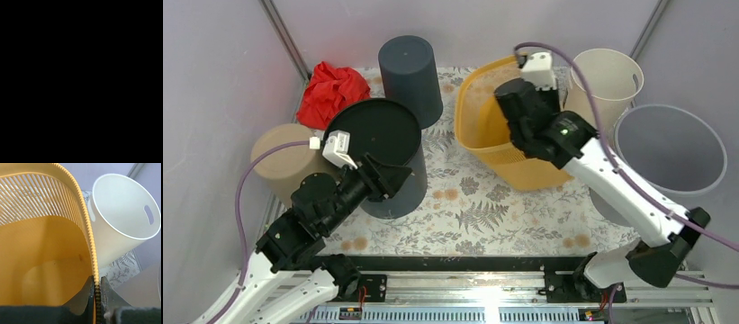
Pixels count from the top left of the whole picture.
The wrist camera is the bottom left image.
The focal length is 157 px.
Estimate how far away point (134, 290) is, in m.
0.394
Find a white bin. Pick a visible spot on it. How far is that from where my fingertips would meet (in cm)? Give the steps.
Where the fingertips would meet: pixel (98, 280), depth ~ 14.9 cm
White bin: pixel (118, 223), depth ~ 53.6 cm
Ahead = object depth - fingertip depth = 53.6 - 14.9 = 38.7 cm
Right of the fingertips ~ 6.7 cm
Down from the fingertips ~ -14.7 cm
Straight-line distance = sqrt(ahead**2 + right**2 + down**2) = sqrt(38.7**2 + 6.7**2 + (-14.7)**2) = 41.9 cm
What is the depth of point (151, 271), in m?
0.346
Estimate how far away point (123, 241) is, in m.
0.355
